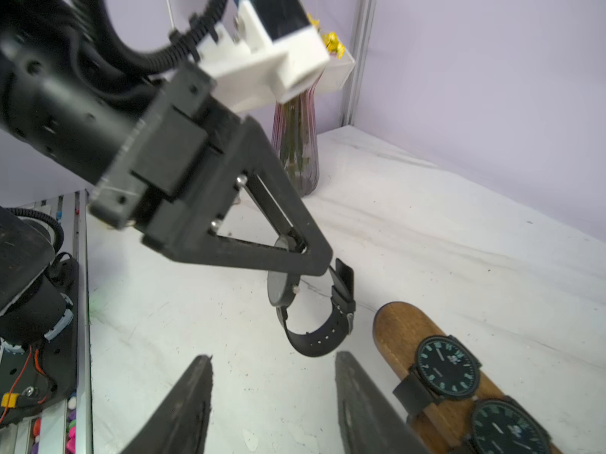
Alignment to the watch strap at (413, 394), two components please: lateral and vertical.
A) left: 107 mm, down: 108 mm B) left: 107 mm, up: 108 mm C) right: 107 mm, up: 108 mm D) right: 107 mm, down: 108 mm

D

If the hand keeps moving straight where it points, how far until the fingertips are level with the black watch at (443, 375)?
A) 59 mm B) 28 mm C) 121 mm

A

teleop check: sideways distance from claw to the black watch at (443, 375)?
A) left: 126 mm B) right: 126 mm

B

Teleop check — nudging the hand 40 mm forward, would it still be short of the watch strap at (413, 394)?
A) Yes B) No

A

